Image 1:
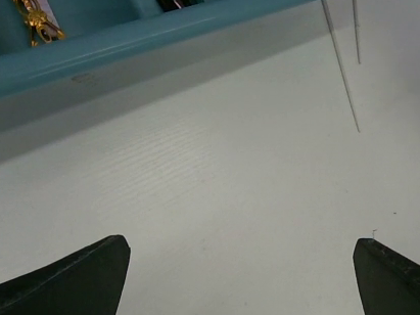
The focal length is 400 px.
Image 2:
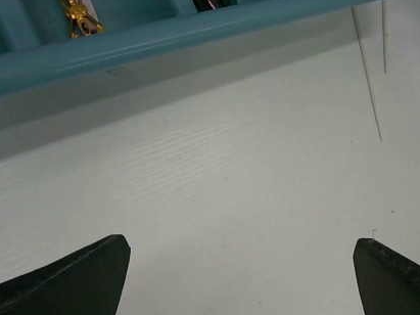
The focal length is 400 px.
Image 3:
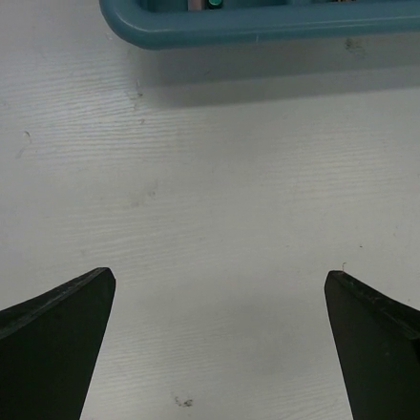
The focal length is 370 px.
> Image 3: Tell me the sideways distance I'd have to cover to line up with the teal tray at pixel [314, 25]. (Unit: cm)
right: 5.6
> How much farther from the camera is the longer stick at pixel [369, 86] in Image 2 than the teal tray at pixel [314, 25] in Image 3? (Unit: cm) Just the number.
26.0
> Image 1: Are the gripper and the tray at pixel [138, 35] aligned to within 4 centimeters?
no
